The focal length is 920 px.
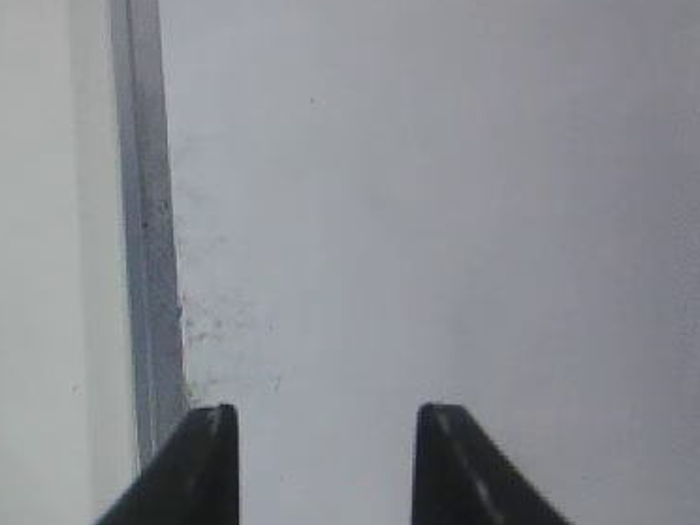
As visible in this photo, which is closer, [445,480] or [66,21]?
[445,480]

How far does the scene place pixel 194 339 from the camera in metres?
0.32

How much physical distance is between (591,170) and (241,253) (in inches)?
5.43

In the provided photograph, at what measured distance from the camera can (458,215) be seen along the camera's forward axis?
345 millimetres

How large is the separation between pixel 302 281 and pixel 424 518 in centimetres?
22.3

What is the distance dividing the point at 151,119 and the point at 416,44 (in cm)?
10.4

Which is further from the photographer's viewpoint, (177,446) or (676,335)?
(676,335)

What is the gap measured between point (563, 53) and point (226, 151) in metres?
0.14

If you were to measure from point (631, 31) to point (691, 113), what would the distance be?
40mm

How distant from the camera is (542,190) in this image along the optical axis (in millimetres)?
352

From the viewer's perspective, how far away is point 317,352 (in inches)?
12.93

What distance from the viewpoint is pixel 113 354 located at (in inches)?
12.64

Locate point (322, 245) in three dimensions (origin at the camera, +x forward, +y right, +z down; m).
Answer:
(0.333, -0.010, -0.006)

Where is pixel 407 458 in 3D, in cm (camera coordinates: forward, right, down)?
(33.0, 2.0, 6.9)

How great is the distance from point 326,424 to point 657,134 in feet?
0.56

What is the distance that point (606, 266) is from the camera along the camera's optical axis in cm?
35.4

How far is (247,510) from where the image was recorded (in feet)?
1.04

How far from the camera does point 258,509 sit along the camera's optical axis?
1.045 feet

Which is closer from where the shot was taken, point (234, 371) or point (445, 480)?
point (445, 480)

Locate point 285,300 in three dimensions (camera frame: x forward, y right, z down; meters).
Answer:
(0.328, -0.023, 0.013)

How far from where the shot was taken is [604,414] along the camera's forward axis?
1.137 ft
